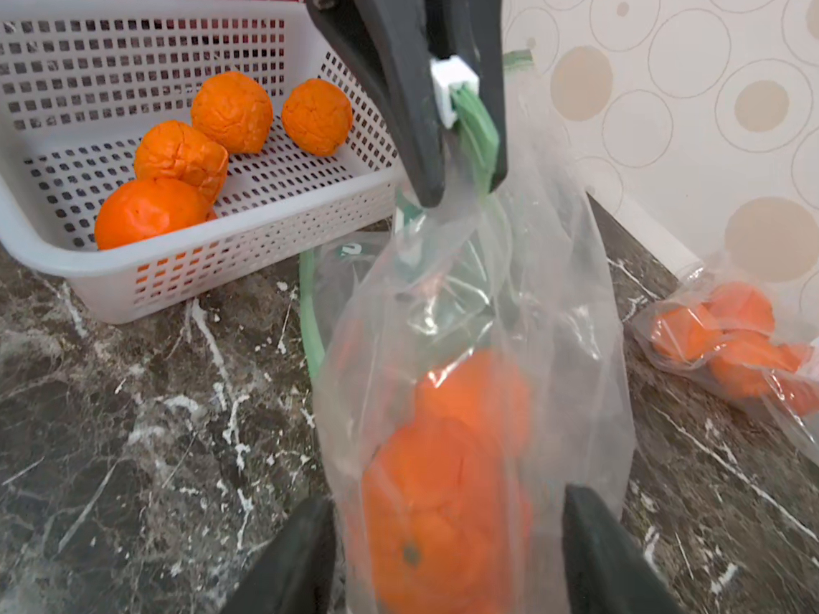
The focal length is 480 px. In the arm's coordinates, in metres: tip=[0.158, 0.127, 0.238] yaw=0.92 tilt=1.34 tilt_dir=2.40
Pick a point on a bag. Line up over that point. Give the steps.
Bag: pixel (715, 336)
Where the gripper would land: below the picture
Offset right in the picture ≈ 0.333 m
Offset up in the picture ≈ 0.259 m
Picture right, in the arm's axes = (cos(yaw), sin(yaw)) = (cos(0.92), sin(0.92)) = (0.606, 0.796)
Picture up, in the arm's axes = (-sin(yaw), cos(yaw)) = (-0.796, 0.606)
Move = offset right × picture right + offset up × picture up = 0.333 × (0.606, 0.796) + 0.259 × (-0.796, 0.606) = (-0.004, 0.422) m
Goal = tip + move = (0.158, 0.127) + (-0.004, 0.422) = (0.154, 0.549) m
Length of the move = √((-0.004)² + 0.422²) = 0.422 m
Lined up before moving (within 0.02 m)? 0.422 ≥ 0.02, so no
